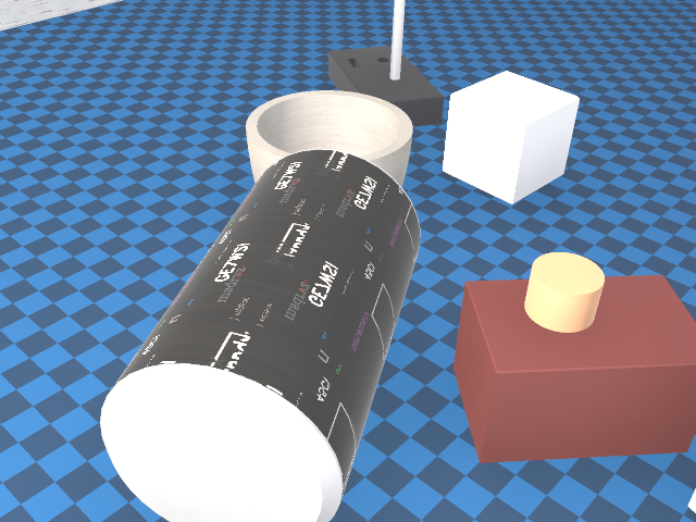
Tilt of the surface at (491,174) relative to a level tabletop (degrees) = 90
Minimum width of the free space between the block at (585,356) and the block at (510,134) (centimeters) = 10.7
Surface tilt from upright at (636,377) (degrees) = 0
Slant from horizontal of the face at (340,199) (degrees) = 16
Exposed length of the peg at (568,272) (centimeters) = 1.5
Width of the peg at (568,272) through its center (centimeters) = 2.2
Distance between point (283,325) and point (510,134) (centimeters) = 19.5
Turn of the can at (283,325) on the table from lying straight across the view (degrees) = 76
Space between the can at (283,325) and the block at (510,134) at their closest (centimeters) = 9.4
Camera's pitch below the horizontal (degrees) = 36
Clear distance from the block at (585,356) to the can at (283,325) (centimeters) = 1.9
